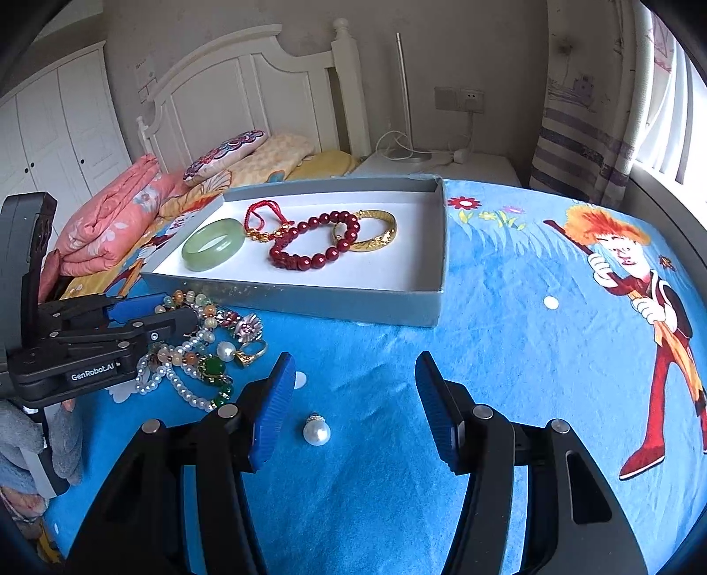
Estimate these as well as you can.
Query: Camera-to-spot at pixel (192, 383) range? [mm] A rough figure will do. Number only.
Result: 158
Query: What's the depth to the spot at pixel (343, 141)? [mm] A rough figure will do. Number only.
Result: 956
Query: I need to know: is the spot at pixel (311, 333) over 90 millimeters from the camera?
Result: Yes.
Query: Between the spot at pixel (308, 107) and the spot at pixel (177, 116), what's closest to the camera?
Result: spot at pixel (308, 107)
